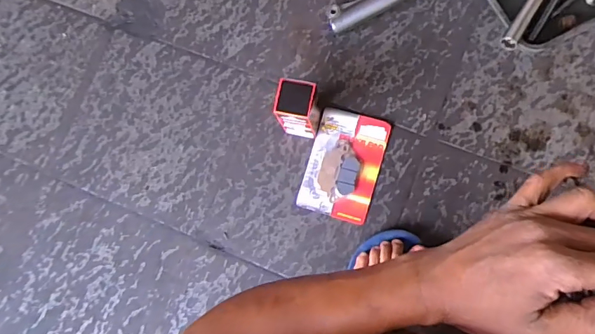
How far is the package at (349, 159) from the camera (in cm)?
75.3
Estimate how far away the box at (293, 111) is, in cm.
70.0
